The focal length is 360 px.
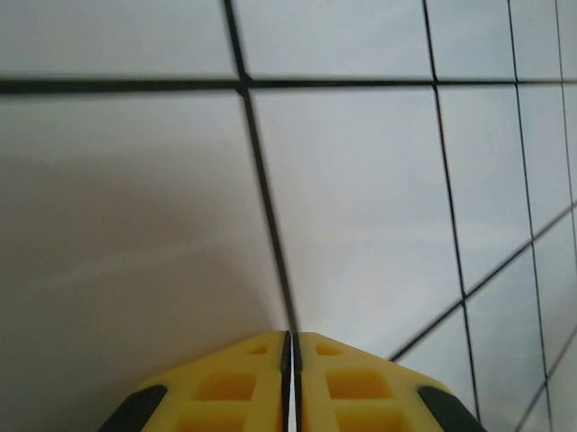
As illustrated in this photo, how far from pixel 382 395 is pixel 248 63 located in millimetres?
84

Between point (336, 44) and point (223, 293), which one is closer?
point (223, 293)

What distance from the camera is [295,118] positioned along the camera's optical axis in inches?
4.07

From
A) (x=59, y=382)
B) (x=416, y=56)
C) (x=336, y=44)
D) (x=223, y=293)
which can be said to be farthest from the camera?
(x=416, y=56)

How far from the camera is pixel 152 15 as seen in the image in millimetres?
78

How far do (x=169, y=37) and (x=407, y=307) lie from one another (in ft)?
0.394

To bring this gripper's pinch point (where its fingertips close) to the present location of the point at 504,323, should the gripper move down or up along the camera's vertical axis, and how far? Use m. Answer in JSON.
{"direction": "down", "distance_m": 0.025}

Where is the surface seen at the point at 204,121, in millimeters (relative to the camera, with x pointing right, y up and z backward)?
(-20, 23, -85)

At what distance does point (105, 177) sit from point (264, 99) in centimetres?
4.6

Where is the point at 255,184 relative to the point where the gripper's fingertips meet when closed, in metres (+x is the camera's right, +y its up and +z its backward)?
(-0.010, 0.043, -0.001)

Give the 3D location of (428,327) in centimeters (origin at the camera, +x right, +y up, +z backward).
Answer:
(5.9, -4.6, -14.8)

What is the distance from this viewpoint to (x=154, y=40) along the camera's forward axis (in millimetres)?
78

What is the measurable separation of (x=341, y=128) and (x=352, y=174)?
0.051ft

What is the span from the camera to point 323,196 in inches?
4.33

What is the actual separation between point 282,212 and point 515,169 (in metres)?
0.179

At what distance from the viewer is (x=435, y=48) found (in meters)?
0.154

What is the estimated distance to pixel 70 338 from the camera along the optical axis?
0.221 ft

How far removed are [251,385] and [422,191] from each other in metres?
0.107

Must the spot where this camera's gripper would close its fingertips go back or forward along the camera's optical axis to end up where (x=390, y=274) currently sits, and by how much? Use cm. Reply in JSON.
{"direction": "forward", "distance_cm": 3.8}

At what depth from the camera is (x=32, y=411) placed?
6.4 centimetres

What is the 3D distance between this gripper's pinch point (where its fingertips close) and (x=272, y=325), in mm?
8

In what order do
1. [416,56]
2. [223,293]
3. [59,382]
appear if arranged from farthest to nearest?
[416,56]
[223,293]
[59,382]

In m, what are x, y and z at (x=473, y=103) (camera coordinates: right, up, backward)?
(0.094, 0.058, -0.177)

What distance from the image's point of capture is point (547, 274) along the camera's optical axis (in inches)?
9.77

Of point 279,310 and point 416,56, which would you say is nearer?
point 279,310

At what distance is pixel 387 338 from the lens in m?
0.130
